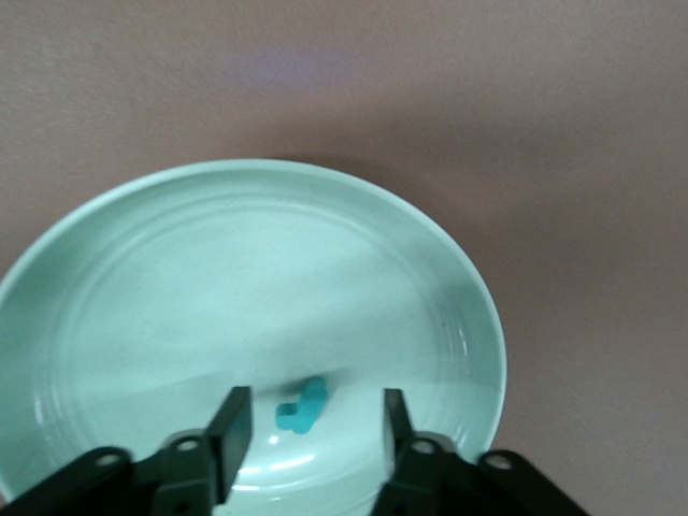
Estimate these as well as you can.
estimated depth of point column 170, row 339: 17.0 centimetres
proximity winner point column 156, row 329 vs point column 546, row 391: Point column 156, row 329
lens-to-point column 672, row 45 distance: 16.2 centimetres
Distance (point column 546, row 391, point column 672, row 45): 16.0 centimetres
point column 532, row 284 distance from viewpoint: 18.8 centimetres
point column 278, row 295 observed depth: 17.0 centimetres
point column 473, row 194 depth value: 17.1 centimetres
